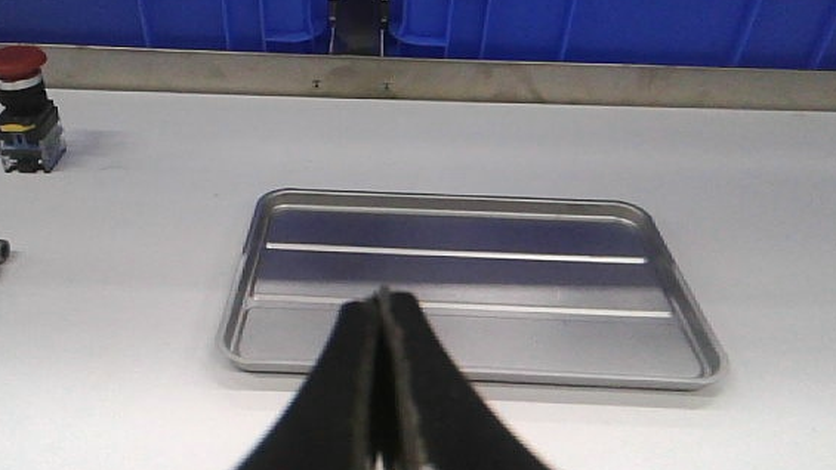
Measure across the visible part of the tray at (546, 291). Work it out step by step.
Real span ≈ 23.8 cm
Opposite edges: (238, 278), (693, 297)
Span in pixels = √((693 - 238)² + (297 - 278)²) = 455 px
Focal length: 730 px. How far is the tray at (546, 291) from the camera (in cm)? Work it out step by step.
Depth = focal length · real span / span in pixels = 730 · 23.8 / 455 = 38.2 cm
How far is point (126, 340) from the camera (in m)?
0.35
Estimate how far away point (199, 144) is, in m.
0.52
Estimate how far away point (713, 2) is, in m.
0.55
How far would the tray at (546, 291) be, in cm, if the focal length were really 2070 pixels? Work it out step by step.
Depth = focal length · real span / span in pixels = 2070 · 23.8 / 455 = 108.3 cm
